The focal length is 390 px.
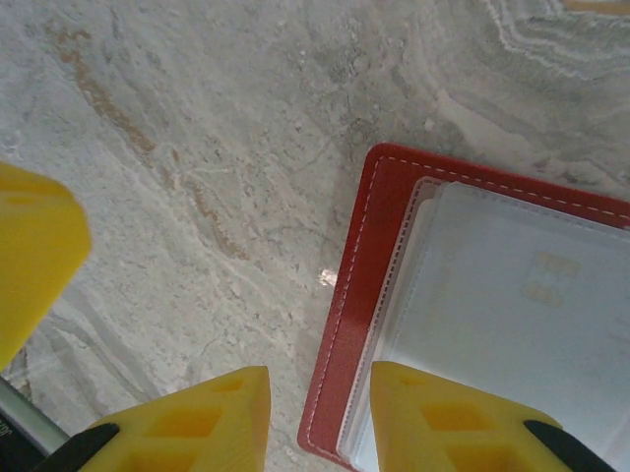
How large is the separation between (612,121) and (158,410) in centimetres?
10.7

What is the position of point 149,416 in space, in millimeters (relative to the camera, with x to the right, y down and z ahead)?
(-29, 32, 67)

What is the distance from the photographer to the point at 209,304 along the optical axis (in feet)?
0.484

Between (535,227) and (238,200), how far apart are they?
8.8cm

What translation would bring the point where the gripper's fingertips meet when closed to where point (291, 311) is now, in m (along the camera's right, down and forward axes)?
(-0.009, -0.010, 0.037)

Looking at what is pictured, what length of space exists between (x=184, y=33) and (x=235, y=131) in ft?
0.118

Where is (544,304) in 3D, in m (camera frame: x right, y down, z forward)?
(0.054, 0.016, 0.090)

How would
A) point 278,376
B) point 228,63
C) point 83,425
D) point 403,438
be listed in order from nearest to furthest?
point 403,438
point 228,63
point 278,376
point 83,425

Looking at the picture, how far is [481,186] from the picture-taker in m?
0.093

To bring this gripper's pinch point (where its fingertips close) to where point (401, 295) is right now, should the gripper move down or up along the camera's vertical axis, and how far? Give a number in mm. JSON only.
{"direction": "up", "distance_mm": 19}

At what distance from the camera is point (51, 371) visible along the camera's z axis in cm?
21.8

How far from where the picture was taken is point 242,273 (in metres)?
0.136

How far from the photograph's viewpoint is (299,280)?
0.126 meters

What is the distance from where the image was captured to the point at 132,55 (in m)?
0.136

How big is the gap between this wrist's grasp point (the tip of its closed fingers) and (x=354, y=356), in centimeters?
2.6

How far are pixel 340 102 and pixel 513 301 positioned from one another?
68 millimetres

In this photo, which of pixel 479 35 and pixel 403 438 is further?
pixel 479 35

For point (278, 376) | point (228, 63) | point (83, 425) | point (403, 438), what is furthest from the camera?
point (83, 425)

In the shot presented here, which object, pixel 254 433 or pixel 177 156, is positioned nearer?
pixel 254 433

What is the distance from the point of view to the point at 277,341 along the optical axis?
13.6 centimetres

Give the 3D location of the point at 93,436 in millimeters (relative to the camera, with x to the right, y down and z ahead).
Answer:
(-36, 32, 61)

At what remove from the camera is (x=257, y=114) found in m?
0.118

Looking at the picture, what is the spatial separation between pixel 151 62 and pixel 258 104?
0.155 feet

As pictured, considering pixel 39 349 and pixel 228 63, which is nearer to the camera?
pixel 228 63

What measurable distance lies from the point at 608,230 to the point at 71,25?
18.8 centimetres

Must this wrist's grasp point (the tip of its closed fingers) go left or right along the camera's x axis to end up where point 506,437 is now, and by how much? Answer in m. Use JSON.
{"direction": "right", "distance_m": 0.028}

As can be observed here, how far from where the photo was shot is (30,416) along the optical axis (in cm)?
24.7
